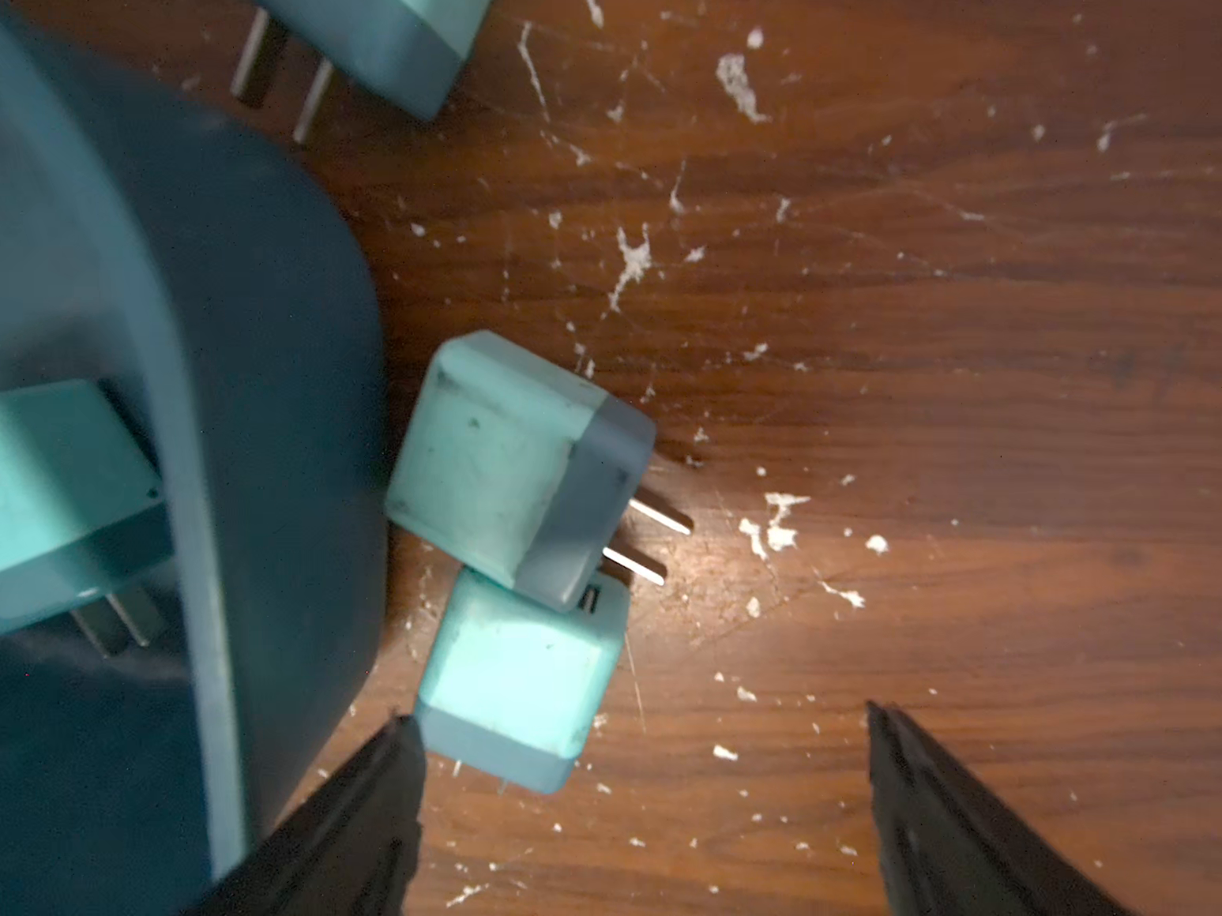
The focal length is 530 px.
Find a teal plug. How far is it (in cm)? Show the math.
Position in the image: (522, 664)
Edges: (437, 635), (603, 694)
Apparent span = √((603 - 437)² + (694 - 635)²) = 176 px
Real span ≈ 3.9 cm
Distance from the camera = focal length × real span / apparent span = 530 × 3.9 / 176 = 11.7 cm
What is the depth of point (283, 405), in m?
0.080
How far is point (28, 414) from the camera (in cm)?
11.3
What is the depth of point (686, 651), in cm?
14.6
